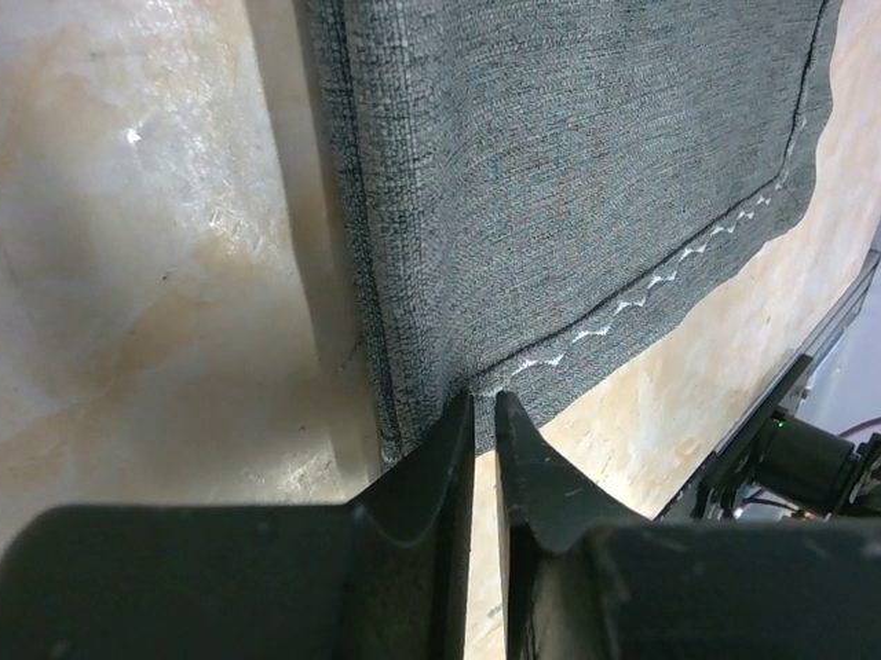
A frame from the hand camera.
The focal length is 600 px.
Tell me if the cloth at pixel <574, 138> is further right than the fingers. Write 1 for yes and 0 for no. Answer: 1
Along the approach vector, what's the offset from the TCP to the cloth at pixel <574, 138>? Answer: 51 millimeters.
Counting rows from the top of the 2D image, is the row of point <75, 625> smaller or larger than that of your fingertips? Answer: Larger.
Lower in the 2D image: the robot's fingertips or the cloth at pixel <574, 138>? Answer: The robot's fingertips.
